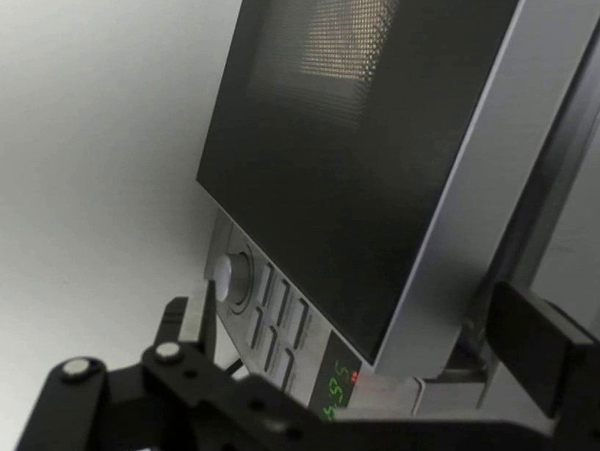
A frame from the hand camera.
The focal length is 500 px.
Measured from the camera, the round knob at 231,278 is 29.8cm away.
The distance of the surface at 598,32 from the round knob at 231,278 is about 21.0cm.
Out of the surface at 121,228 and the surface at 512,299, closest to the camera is the surface at 512,299.
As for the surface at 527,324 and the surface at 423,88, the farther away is the surface at 423,88.
